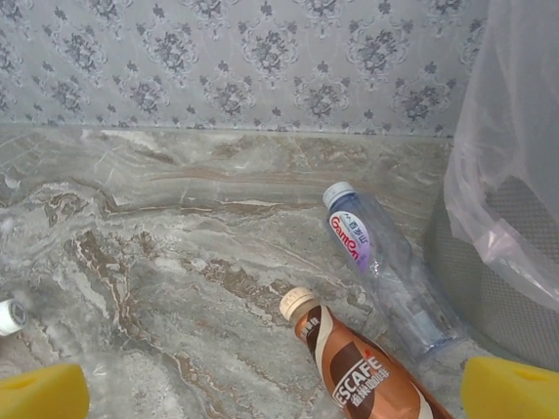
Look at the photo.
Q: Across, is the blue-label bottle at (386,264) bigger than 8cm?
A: No
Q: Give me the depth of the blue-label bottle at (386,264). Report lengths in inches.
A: 12.8in
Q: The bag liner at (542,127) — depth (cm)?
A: 16.1cm
